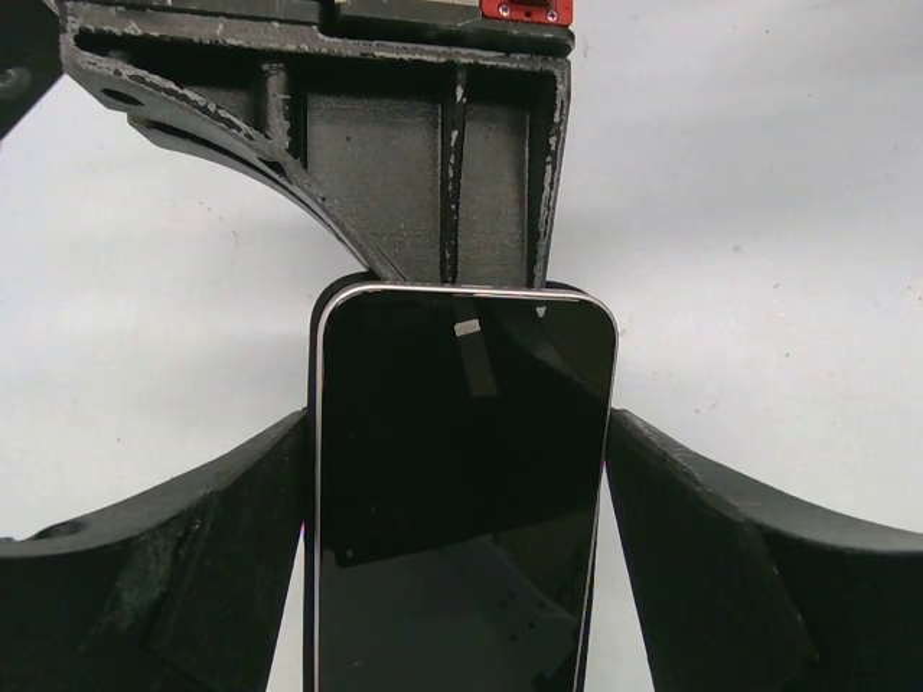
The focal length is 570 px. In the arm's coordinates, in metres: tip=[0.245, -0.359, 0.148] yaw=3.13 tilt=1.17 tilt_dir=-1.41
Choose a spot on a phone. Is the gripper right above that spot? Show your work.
Phone: at (459, 400)
Where the gripper would land: (459, 417)
Offset right in the picture ≈ 0.007 m
Offset up in the picture ≈ 0.002 m
Picture right, in the arm's axes = (cos(yaw), sin(yaw)) = (cos(3.13), sin(3.13)) = (-1.000, 0.012)
Picture up, in the arm's axes = (-sin(yaw), cos(yaw)) = (-0.012, -1.000)
Move = offset right · picture right + offset up · picture up = 0.007 · (-1.000, 0.012) + 0.002 · (-0.012, -1.000) = (-0.007, -0.002) m
Goal = tip + move = (0.245, -0.359) + (-0.007, -0.002) = (0.238, -0.361) m
Distance to move = √((-0.007)² + (-0.002)²) = 0.007 m
Lined up (within 0.02 m)? 0.007 < 0.02, so yes
